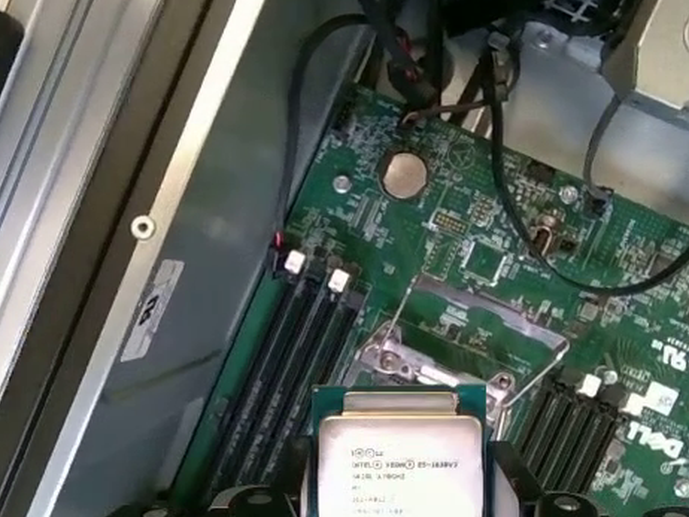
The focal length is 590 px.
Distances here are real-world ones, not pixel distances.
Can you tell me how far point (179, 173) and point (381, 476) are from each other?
8.2cm

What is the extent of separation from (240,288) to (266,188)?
0.162ft

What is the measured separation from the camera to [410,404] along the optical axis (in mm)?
144

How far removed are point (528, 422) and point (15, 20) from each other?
1.049 ft

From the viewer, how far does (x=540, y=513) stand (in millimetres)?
98

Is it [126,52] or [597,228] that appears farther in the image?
[126,52]

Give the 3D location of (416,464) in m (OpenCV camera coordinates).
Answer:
(0.017, 0.049, 0.136)

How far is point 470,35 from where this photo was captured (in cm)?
28.5

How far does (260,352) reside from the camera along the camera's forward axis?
10.41 inches

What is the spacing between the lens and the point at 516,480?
0.391 feet

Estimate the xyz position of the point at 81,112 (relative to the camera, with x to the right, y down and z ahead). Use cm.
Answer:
(-13.4, -7.4, 30.5)

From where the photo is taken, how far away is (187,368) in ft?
0.727

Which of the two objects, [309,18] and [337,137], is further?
[337,137]

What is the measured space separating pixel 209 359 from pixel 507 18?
206 millimetres

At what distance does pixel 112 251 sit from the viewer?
0.120 metres

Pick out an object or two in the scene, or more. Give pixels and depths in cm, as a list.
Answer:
- cpu (397, 495): 13.5 cm

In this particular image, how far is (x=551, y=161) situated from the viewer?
0.277 meters

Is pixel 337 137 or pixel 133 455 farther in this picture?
pixel 337 137
